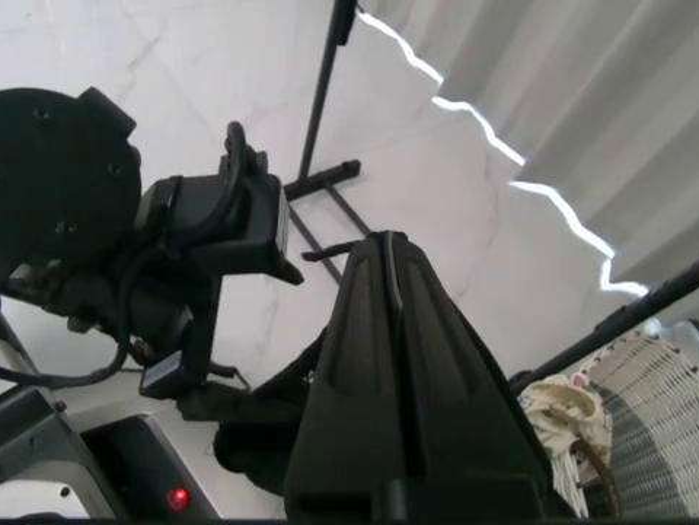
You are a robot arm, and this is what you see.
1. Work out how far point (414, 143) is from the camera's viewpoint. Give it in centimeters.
It's roughly 152.4 cm from the lens.
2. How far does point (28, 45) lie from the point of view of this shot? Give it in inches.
Roughly 51.2 in.
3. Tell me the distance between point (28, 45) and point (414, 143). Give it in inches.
Straight line: 45.8 in.
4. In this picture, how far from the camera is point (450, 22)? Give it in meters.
I'd say 1.587 m.
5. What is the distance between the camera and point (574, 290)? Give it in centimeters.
About 136.0 cm from the camera.
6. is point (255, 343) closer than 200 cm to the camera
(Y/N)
Y.
